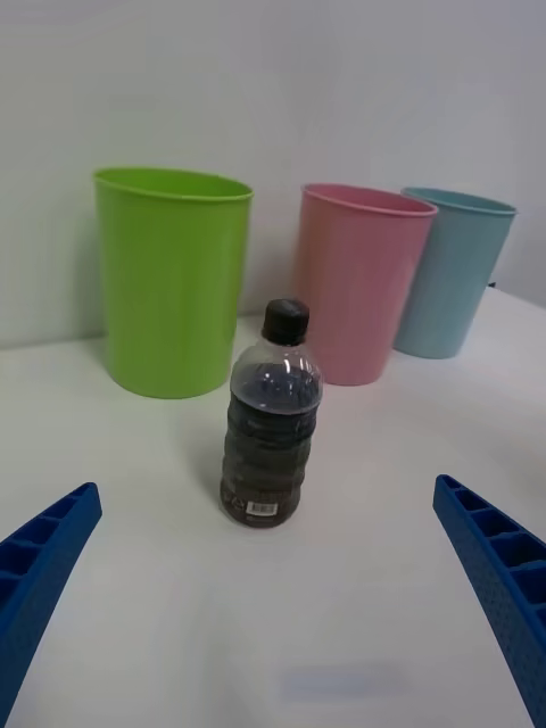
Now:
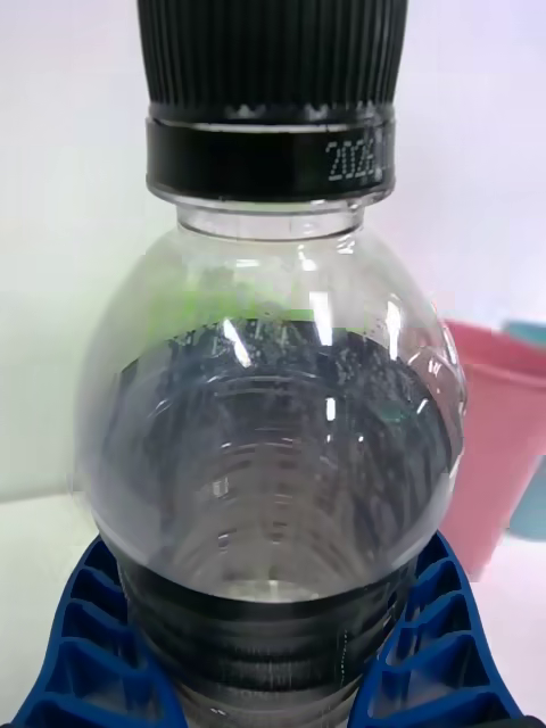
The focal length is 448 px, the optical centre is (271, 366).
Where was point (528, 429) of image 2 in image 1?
[391, 247]
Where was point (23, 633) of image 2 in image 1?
[52, 406]
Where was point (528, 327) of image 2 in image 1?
[433, 189]
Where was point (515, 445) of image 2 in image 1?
[384, 260]
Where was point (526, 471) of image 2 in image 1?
[398, 283]
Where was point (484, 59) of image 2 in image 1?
out of view
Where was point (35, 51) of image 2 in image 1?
out of view
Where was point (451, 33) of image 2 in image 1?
out of view
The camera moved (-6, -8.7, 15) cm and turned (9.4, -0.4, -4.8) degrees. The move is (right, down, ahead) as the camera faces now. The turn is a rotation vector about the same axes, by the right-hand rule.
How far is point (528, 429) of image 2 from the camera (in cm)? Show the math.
In image 1: (391, 247)
Lens distortion: small
With the camera's turn undone = (391, 247) rotated by (-9.4, 0.4, 4.8) degrees = (397, 333)
Shift in x = 397 - 528 = -131 px
Pixels from centre = 397 - 271 = 126 px
Depth = (focal length × move right - pixels from centre × move ahead) / shift = (448 × (-6) - 126 × 15) / (-131) = (-2688 - 1890) / (-131) = -4578 / (-131) = 34.9 cm
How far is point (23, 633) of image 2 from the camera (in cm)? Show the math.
In image 1: (52, 406)
Lens distortion: small
With the camera's turn undone = (52, 406) rotated by (-9.4, 0.4, 4.8) degrees = (45, 462)
Shift in y = 462 - 633 = -171 px
Pixels from centre = 462 - 366 = 96 px
Depth = (focal length × move down - pixels from centre × move ahead) / shift = (448 × (-8.7) - 96 × 15) / (-171) = (-3897.6 - 1440) / (-171) = -5337.6 / (-171) = 31.2 cm
